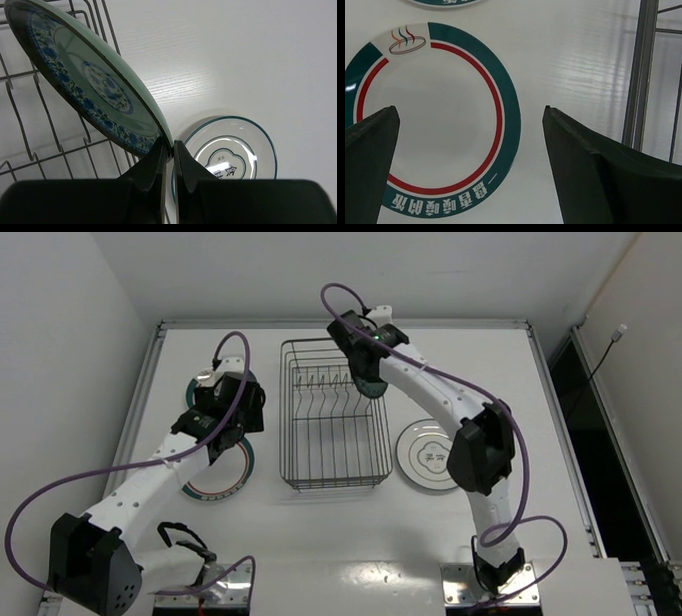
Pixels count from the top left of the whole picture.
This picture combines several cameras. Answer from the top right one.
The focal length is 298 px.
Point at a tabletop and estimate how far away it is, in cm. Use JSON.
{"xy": [578, 9], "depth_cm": 29.6}
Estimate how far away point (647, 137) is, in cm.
28.6
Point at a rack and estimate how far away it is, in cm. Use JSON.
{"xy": [644, 32], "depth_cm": 20.4}
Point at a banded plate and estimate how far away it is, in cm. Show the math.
Pixel: (427, 122)
Edges: (378, 36), (485, 198)
Size in the image = √((485 − 378)² + (198 − 36)²) = 194 px
Physical size ≈ 20.9 cm
Distance = focal length × physical size ÷ size in the image = 298 × 20.9 ÷ 194 = 32.1 cm
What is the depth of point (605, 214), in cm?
7.6
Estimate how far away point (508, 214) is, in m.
0.308
